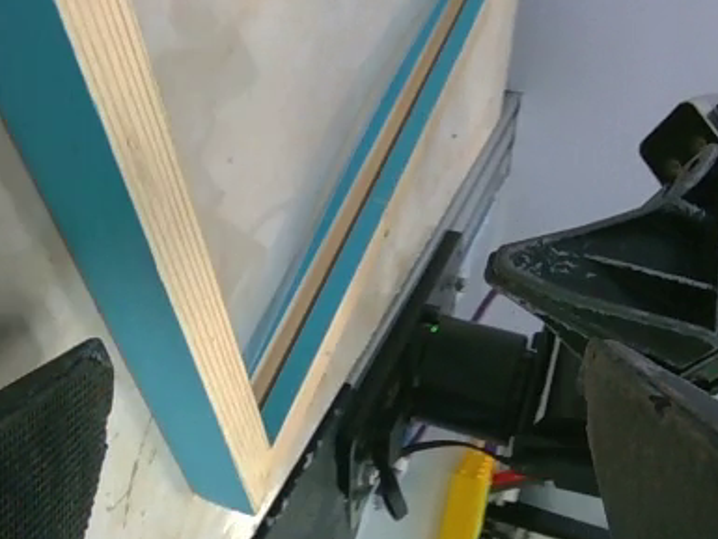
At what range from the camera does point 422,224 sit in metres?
0.453

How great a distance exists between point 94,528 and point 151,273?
74mm

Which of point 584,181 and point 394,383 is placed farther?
point 584,181

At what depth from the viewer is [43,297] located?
5.88 inches

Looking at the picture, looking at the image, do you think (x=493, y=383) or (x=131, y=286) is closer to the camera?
(x=131, y=286)

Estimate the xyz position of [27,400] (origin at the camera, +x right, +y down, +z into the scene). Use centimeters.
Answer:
(-4.6, 1.8, 11.0)

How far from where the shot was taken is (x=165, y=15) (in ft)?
0.539

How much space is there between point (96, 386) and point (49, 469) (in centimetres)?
2.3

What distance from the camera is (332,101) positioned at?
0.890 feet

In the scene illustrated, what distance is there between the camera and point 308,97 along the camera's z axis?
251 mm

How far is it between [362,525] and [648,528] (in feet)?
1.175

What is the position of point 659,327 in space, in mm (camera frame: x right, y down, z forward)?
(105, 20, 284)

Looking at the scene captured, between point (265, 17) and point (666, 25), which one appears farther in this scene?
point (666, 25)

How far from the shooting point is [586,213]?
730 mm

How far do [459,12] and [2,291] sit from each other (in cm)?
30.7

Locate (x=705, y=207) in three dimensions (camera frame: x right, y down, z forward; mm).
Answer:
(137, -24, 319)

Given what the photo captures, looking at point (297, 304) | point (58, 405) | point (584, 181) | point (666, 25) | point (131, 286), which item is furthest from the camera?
point (584, 181)

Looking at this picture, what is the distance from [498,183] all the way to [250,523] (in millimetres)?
453

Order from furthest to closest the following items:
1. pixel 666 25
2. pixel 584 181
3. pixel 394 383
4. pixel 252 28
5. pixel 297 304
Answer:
pixel 584 181 > pixel 666 25 > pixel 394 383 > pixel 297 304 > pixel 252 28

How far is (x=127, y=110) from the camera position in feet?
0.415

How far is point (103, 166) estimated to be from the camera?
0.130 meters

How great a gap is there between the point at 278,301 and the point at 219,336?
0.268ft

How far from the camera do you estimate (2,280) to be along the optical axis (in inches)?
5.42
